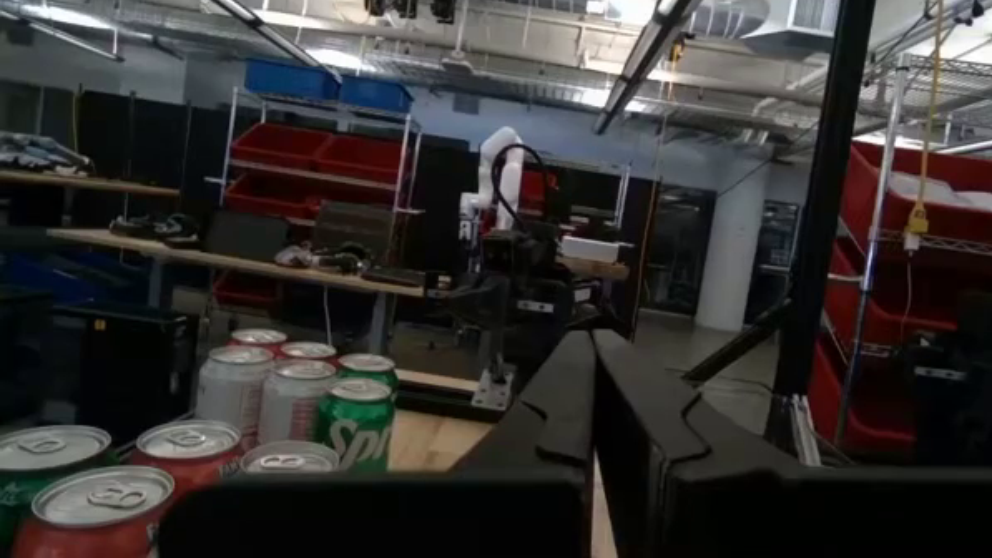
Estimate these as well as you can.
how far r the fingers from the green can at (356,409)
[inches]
15.0
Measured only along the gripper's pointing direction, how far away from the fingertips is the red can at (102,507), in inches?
4.0
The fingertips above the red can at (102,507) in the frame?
yes
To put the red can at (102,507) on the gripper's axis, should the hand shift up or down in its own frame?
down
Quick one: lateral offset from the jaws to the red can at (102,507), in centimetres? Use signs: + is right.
-21.6
